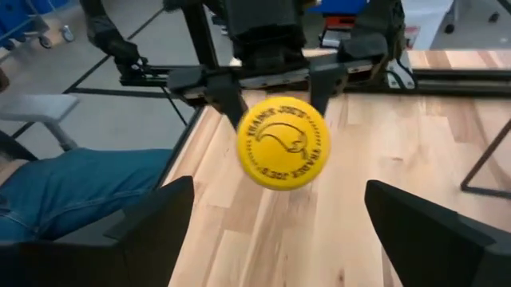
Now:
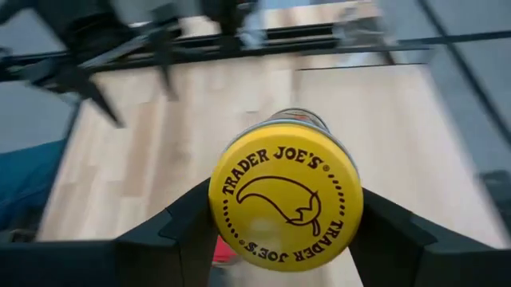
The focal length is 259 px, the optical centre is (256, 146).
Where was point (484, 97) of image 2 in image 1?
out of view
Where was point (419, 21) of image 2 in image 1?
out of view
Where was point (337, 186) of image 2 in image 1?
moved
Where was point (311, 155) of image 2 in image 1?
moved
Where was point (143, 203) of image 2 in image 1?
[251, 244]
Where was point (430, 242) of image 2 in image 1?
on the gripper
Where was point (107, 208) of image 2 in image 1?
[206, 238]
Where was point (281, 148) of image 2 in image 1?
moved
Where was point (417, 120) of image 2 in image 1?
out of view
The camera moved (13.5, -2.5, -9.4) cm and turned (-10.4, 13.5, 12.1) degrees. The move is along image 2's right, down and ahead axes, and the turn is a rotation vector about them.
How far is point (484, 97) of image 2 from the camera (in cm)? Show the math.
In image 1: out of view, so can't triangulate
Estimated depth: about 157.3 cm
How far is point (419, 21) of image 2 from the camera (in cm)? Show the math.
In image 1: out of view, so can't triangulate
Estimated depth: about 195.3 cm
